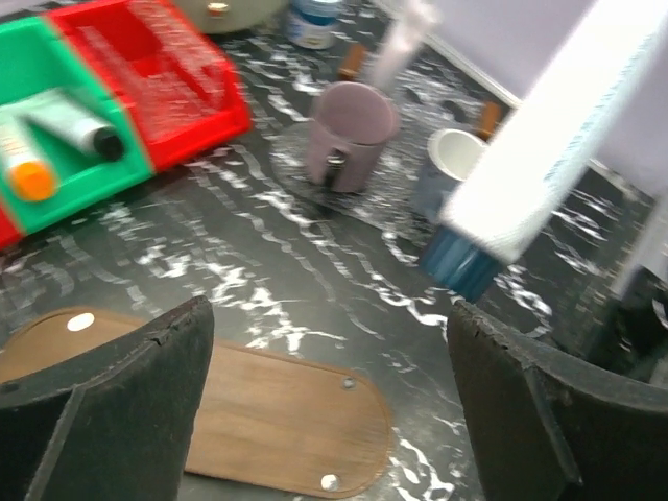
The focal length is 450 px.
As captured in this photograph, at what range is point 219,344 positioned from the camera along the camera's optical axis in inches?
14.73

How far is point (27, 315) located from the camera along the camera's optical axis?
37.2 centimetres

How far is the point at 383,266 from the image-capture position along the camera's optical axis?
480 millimetres

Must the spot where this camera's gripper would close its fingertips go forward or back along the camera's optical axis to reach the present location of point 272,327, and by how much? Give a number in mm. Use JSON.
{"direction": "forward", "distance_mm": 269}

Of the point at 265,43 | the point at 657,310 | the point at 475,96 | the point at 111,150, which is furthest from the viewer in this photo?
the point at 475,96

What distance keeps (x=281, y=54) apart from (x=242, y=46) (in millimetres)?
51

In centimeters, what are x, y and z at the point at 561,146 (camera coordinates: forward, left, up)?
(14.6, -7.4, 3.4)

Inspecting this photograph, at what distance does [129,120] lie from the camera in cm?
40.8

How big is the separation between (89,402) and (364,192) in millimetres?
463

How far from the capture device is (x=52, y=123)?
0.424m

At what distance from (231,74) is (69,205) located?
0.650ft

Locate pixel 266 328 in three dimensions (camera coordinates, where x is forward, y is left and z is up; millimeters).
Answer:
(417, 62, -72)

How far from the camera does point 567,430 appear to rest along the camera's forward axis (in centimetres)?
7.3

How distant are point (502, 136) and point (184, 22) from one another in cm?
39.8

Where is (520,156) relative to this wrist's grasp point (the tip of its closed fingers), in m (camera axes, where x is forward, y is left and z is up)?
(0.001, -0.064, 0.051)

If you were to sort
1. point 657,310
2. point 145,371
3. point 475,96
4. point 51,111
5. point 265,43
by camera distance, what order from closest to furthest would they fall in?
1. point 145,371
2. point 51,111
3. point 657,310
4. point 265,43
5. point 475,96

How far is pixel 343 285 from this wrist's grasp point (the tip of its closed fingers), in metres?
0.309

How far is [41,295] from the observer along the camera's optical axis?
15.03 inches

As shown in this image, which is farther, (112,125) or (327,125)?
(327,125)

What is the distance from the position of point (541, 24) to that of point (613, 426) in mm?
735

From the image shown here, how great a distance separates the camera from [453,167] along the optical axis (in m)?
0.470

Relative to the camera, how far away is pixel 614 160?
0.690 metres

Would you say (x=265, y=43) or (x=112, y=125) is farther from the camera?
(x=265, y=43)

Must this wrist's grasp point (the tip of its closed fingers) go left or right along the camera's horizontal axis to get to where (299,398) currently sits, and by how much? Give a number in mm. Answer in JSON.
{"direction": "left", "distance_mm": 27}

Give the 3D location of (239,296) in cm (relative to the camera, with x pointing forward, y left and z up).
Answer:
(42.5, 8.9, -4.4)

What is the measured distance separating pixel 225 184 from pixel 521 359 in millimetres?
431

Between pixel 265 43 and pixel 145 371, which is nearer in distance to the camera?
pixel 145 371
